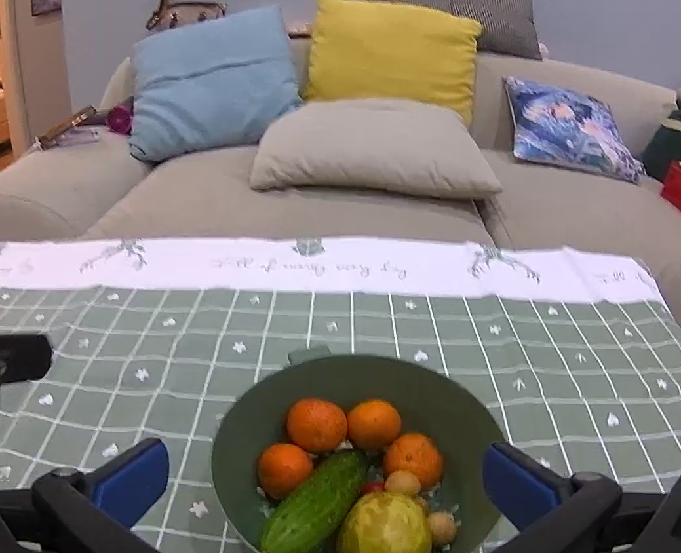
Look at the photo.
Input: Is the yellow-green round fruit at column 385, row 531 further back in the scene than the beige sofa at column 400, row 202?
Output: No
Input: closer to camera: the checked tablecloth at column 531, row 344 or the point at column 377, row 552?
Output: The point at column 377, row 552
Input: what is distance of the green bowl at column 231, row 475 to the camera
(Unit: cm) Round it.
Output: 30cm
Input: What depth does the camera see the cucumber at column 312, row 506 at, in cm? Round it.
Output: 27cm
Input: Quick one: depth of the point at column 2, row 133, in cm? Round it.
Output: 304cm
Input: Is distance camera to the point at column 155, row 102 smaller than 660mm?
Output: No
